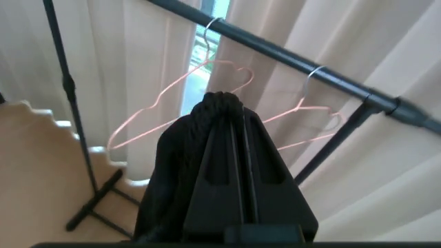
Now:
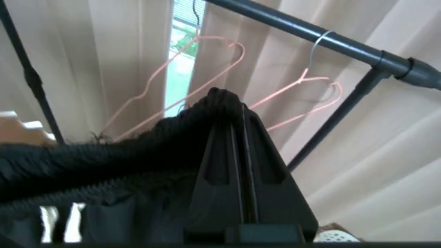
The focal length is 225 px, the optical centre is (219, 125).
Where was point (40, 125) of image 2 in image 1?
[69, 125]
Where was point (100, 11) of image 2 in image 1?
[132, 31]
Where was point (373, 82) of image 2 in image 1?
[364, 116]
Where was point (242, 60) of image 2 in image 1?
[252, 83]
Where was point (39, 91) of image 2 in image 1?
[72, 95]
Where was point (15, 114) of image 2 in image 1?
[51, 113]
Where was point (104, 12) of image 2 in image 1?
[135, 33]
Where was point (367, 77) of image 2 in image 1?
[358, 111]
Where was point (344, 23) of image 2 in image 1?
[349, 58]
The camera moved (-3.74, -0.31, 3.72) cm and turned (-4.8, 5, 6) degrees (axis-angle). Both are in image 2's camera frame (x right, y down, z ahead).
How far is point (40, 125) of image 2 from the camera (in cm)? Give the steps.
In image 1: (69, 125)
Lens distortion: small
Without the rotation = (69, 125) rotated by (4.8, -5, -6) degrees = (39, 123)
Disparity in y = 123 - 125 = -2 px, too small to triangulate
Depth ≈ 138.8 cm
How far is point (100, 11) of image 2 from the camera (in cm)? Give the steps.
In image 1: (132, 31)
Lens distortion: small
Without the rotation = (132, 31) rotated by (4.8, -5, -6) degrees = (93, 15)
Disparity in x = 93 - 100 = -7 px, too small to triangulate
Depth ≈ 61.3 cm
